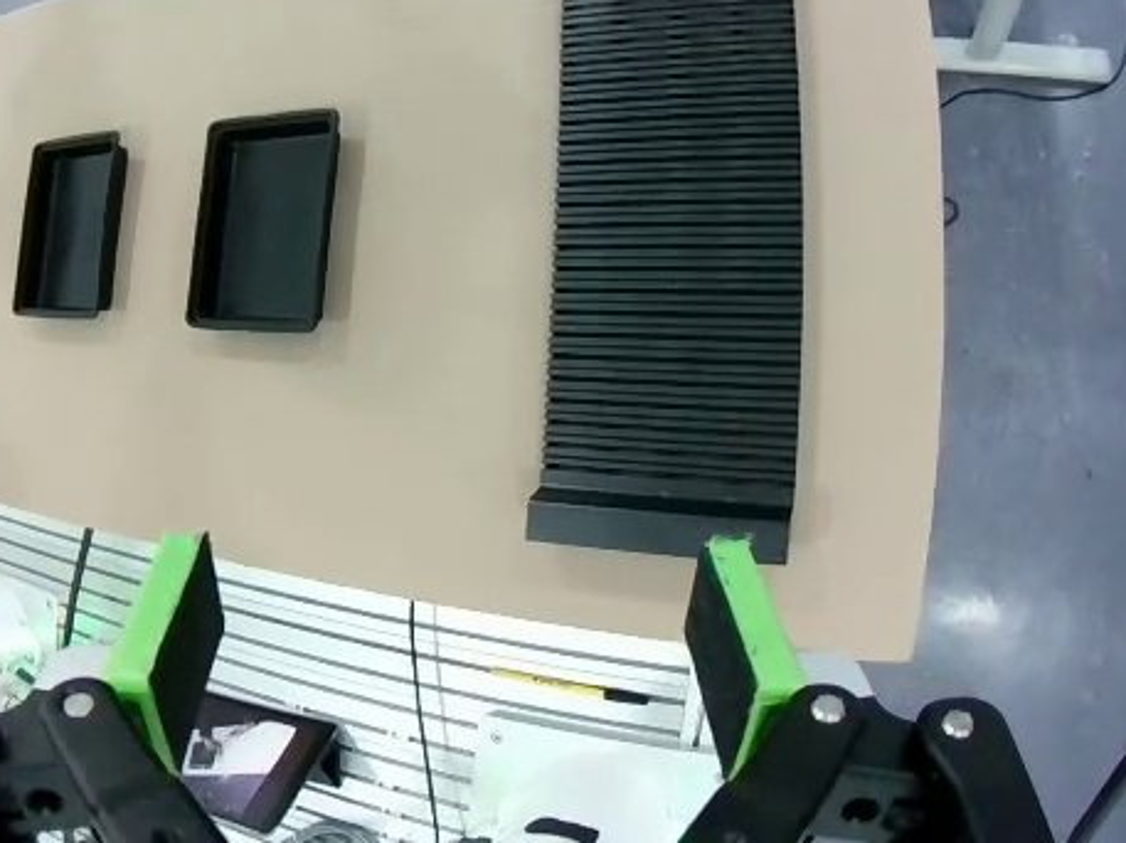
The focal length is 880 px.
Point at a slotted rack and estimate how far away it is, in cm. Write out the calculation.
Pixel: (671, 215)
Opposite edges: (554, 214), (803, 225)
Apparent size = √((803 − 554)² + (225 − 214)²) = 249 px
Physical size ≈ 17.9 cm
Distance from the camera = focal length × physical size ÷ apparent size = 880 × 17.9 ÷ 249 = 63.3 cm
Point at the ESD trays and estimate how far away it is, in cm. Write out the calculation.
Pixel: (267, 220)
Opposite edges: (253, 328), (274, 114)
Apparent size = √((274 − 253)² + (328 − 114)²) = 215 px
Physical size ≈ 18.9 cm
Distance from the camera = focal length × physical size ÷ apparent size = 880 × 18.9 ÷ 215 = 77.4 cm
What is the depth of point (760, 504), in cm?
55.0
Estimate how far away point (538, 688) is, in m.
0.756
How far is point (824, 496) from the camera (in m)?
0.554
